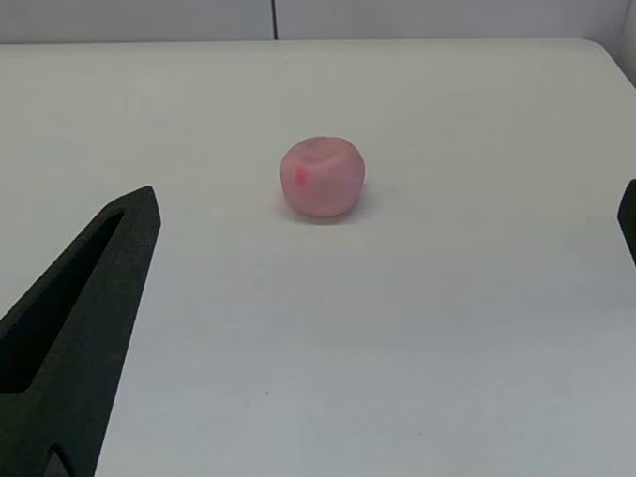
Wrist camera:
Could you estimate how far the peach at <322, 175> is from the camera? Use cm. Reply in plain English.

Seen from the camera, the peach at <322, 175> lies at a depth of 40.2 centimetres.

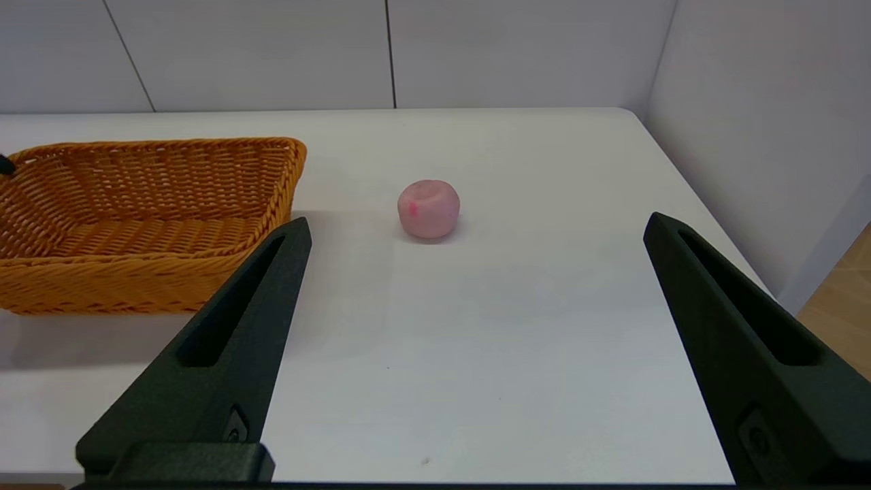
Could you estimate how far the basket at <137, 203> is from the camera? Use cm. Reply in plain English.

Seen from the camera, the basket at <137, 203> lies at a depth of 45.4 centimetres.

